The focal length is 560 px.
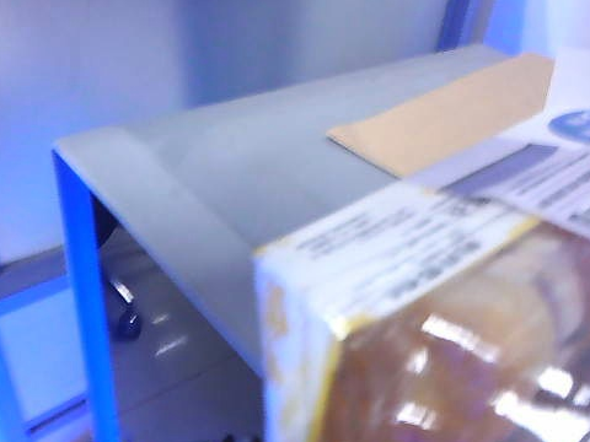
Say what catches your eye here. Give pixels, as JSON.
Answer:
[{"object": "box", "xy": [471, 334]}]

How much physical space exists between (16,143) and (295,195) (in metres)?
0.256

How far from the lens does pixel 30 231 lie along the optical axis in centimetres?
42.7

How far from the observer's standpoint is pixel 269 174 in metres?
0.237

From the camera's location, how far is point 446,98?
0.320 m

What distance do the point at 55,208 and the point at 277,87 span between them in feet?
0.742

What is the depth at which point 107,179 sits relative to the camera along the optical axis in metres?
0.222

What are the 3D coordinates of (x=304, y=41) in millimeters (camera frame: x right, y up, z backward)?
(9, 168, -522)

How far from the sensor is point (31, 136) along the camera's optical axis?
1.291 feet

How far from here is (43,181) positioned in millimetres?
417

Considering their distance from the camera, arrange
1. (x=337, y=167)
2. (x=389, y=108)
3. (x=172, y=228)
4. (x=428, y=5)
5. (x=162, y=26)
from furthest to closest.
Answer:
(x=428, y=5) → (x=162, y=26) → (x=389, y=108) → (x=337, y=167) → (x=172, y=228)

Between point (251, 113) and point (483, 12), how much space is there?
19.71 inches

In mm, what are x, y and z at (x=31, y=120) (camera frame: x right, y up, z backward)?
(-182, 69, -388)

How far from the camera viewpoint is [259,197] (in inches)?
8.80

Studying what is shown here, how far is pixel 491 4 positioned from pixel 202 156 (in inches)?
22.03

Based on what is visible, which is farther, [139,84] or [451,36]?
[451,36]

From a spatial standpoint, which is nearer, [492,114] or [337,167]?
[337,167]

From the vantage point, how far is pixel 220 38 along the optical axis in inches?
18.00
